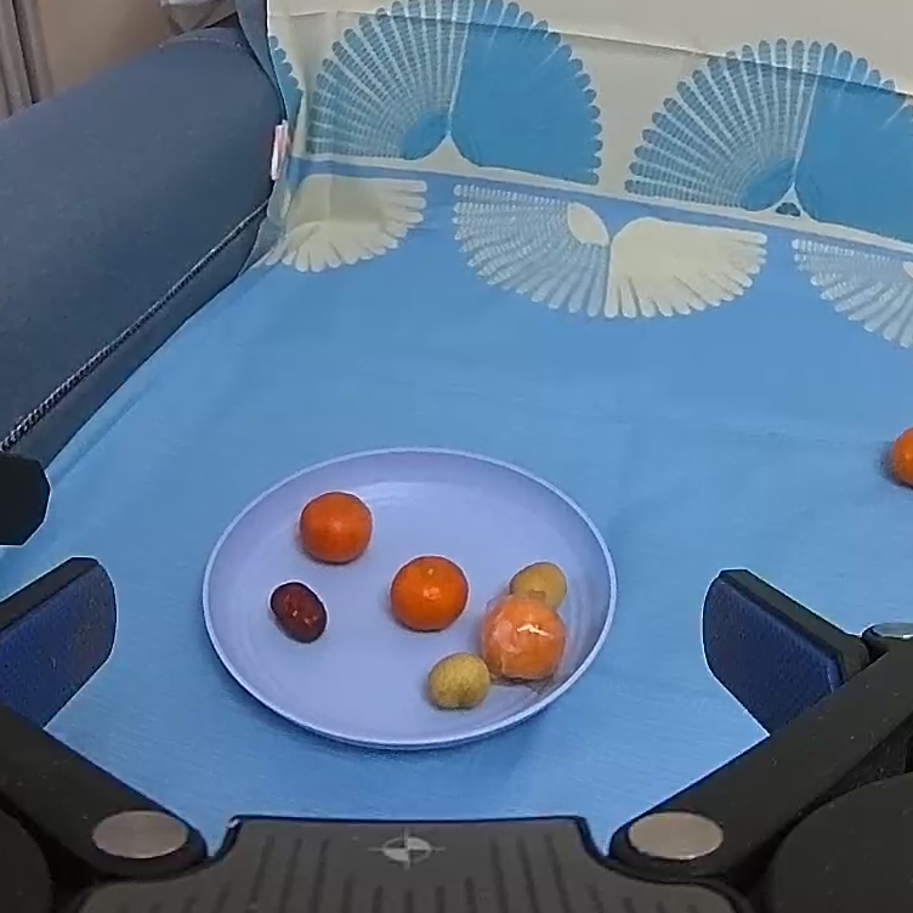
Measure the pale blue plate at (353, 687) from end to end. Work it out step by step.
Real size ≈ 20.1 cm
Edge pixels: (203, 599), (614, 599)
Size in the image = 614 - 203 = 411 px
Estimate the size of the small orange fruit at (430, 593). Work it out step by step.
Real size ≈ 3.8 cm
Edge pixels: (390, 593), (468, 593)
Size in the image = 468 - 390 = 78 px
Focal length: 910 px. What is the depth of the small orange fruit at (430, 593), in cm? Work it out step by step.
Distance = focal length · real size / size in the image = 910 · 3.8 / 78 = 44.3 cm
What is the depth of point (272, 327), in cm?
69.0
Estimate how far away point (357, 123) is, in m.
0.814
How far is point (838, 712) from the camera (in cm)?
7.2
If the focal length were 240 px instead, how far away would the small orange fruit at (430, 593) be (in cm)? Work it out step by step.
Distance = focal length · real size / size in the image = 240 · 3.8 / 78 = 11.7 cm
